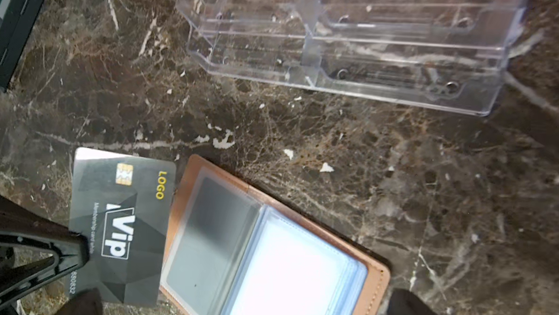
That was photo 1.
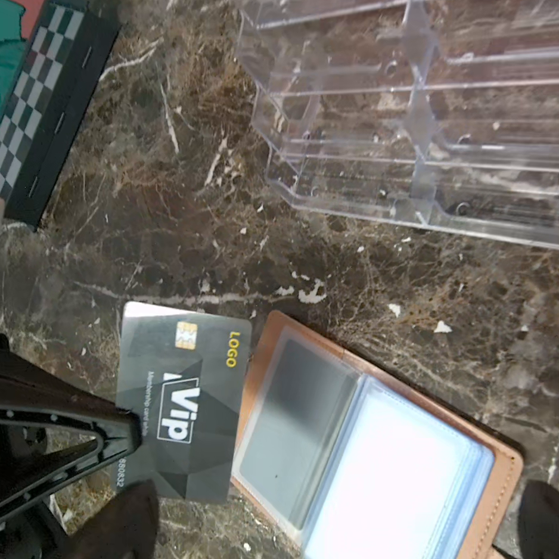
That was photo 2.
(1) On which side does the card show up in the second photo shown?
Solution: left
